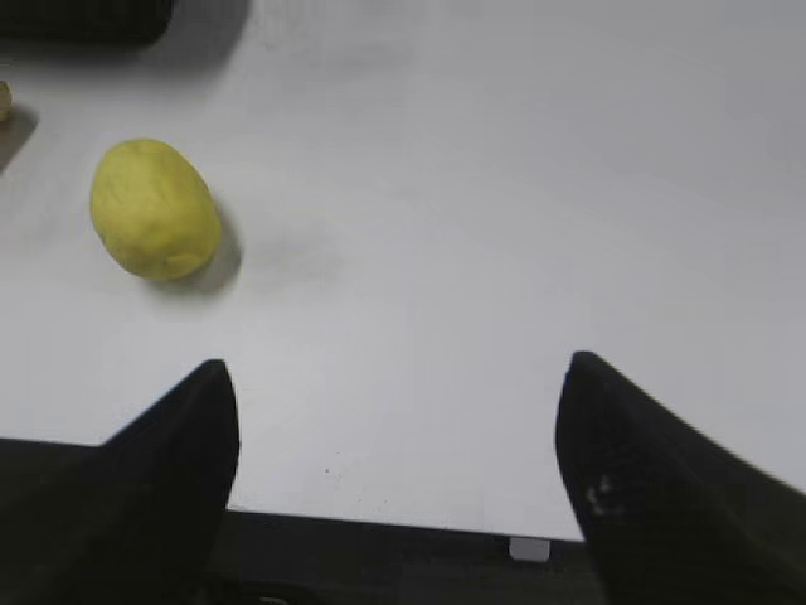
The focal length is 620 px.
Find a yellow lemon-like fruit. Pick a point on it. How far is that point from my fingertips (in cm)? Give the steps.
Where the fingertips would meet: pixel (399, 409), depth ≈ 12.1 cm
Yellow lemon-like fruit: pixel (155, 208), depth ≈ 31.4 cm
Forward = object depth - fingertip depth = 31.4 - 12.1 = 19.3 cm
Right of the fingertips ≈ -12.5 cm
Down from the fingertips ≈ -6.1 cm
Straight-line distance = √(forward² + right² + down²) = √(19.3² + (-12.5)² + (-6.1)²) = 23.8 cm
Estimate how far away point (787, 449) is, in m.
0.31
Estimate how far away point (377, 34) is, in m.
0.44
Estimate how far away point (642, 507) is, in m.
0.09
